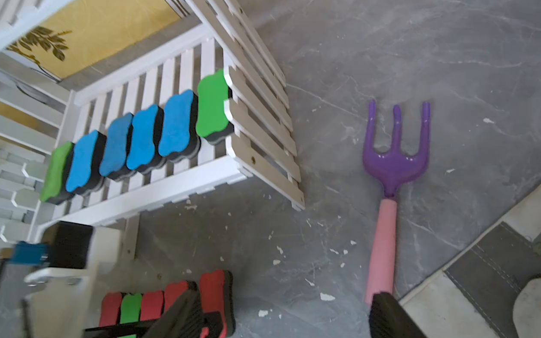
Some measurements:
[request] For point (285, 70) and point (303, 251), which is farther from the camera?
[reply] Point (285, 70)
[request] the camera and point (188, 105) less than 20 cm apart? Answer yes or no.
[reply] No
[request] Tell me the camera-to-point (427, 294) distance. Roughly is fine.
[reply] Approximately 28 cm
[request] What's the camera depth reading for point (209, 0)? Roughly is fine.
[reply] Approximately 27 cm
